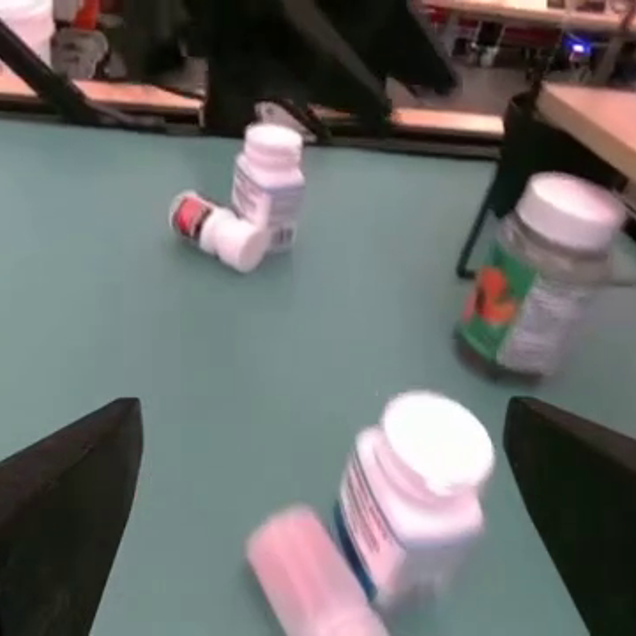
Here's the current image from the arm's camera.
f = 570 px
Relative to my fingertips, how far to the side is the white bottle at pixel <267, 196> in centimeters? Answer in a sentence.
The left/right gap between the gripper fingers and the white bottle at pixel <267, 196> measures 1.1 centimeters to the left.
